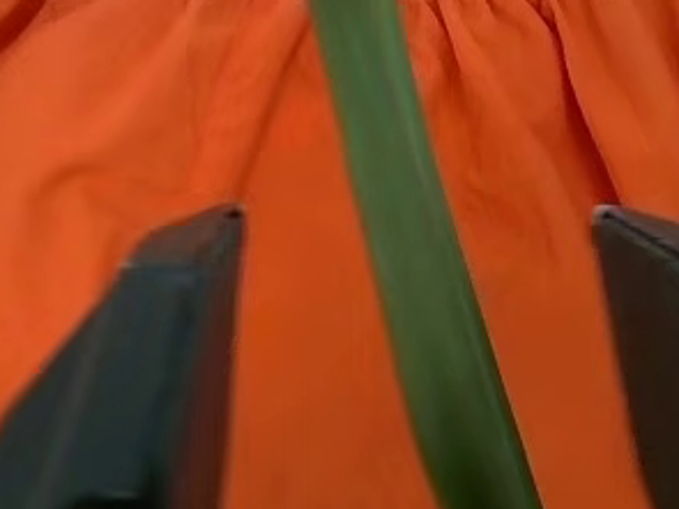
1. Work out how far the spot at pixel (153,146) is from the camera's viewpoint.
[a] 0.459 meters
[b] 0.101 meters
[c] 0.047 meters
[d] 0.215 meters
[d]
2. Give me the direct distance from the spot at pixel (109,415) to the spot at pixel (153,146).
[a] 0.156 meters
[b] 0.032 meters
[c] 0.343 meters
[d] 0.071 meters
[a]
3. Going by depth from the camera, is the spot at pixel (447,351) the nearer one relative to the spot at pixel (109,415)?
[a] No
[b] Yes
[a]
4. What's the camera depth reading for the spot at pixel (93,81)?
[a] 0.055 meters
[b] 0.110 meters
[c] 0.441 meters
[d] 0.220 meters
[d]
